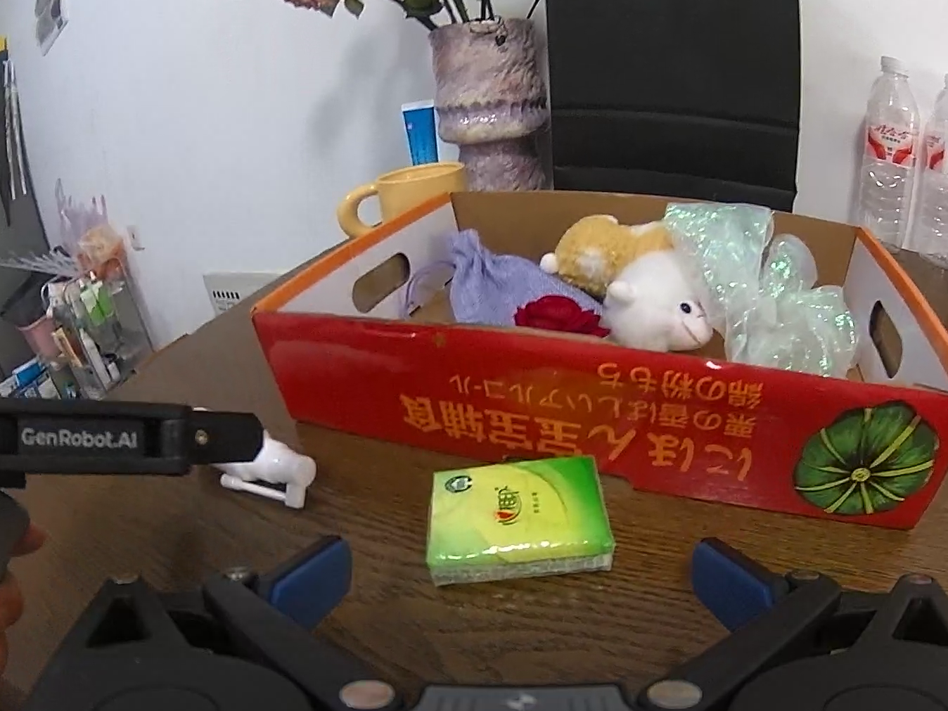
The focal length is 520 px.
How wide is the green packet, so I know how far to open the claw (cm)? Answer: approximately 6.5 cm
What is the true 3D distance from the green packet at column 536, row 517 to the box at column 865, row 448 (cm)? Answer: approximately 12.6 cm
